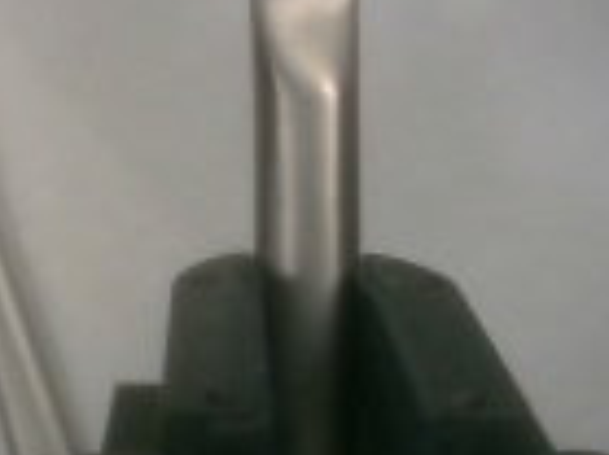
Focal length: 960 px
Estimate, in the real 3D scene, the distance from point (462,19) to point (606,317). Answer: about 0.062m
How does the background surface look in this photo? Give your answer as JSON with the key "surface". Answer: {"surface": "plain, light grey"}
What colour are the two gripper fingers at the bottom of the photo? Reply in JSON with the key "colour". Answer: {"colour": "black"}
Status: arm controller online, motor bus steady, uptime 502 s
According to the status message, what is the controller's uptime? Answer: 502 s
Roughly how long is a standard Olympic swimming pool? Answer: An Olympic swimming pool is 50 metres long.
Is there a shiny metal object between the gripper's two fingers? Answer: Yes, there is.
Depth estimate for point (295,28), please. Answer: about 0.100m
